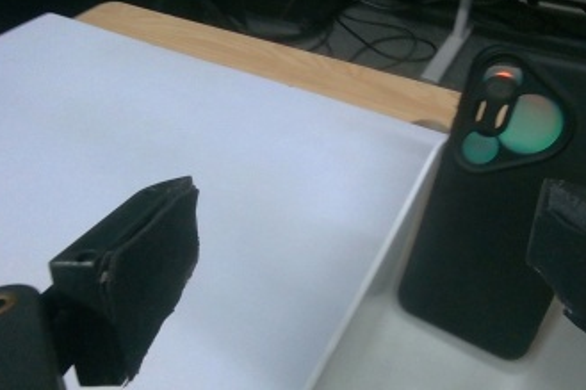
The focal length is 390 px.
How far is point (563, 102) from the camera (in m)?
0.182
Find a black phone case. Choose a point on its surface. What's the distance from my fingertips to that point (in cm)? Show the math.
Where the fingertips would meet: pixel (353, 205), depth ≈ 11.2 cm
Black phone case: pixel (472, 289), depth ≈ 22.1 cm
Ahead = object depth - fingertip depth = 22.1 - 11.2 = 10.9 cm
Right of the fingertips ≈ 7.7 cm
Down from the fingertips ≈ 5.7 cm
Straight-line distance = √(ahead² + right² + down²) = √(10.9² + 7.7² + 5.7²) = 14.5 cm
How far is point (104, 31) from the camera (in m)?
0.501
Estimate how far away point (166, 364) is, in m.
0.233
